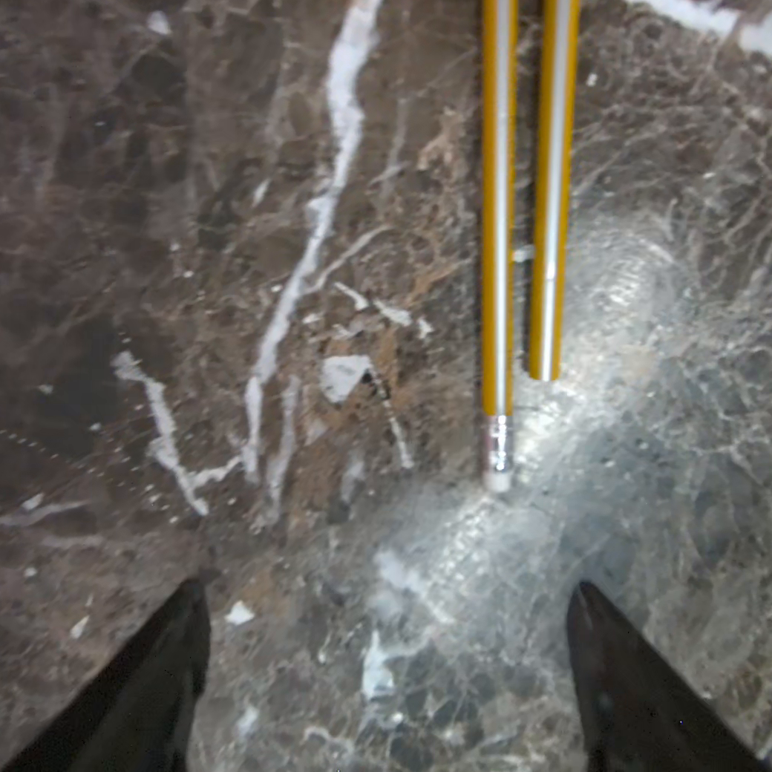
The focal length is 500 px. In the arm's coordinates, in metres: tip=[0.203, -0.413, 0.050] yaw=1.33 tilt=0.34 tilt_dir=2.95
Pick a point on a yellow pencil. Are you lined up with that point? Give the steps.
Yellow pencil: at (551, 71)
Spot straight below the gripper: (388, 505)
Offset right in the image ~ 0.037 m
Offset up in the image ~ 0.102 m
Image right, in the arm's axes = (cos(yaw), sin(yaw)) = (cos(1.33), sin(1.33)) = (0.238, 0.971)
Image up, in the arm's axes = (-sin(yaw), cos(yaw)) = (-0.971, 0.238)
Move = offset right * image right + offset up * image up = 0.037 * (0.238, 0.971) + 0.102 * (-0.971, 0.238) = (-0.090, 0.060) m
Goal = tip + move = (0.203, -0.413) + (-0.090, 0.060) = (0.113, -0.353) m
Length of the move = sqrt((-0.090)**2 + 0.060**2) = 0.108 m
Lined up (within 0.02 m)? 0.108 >= 0.02, so no
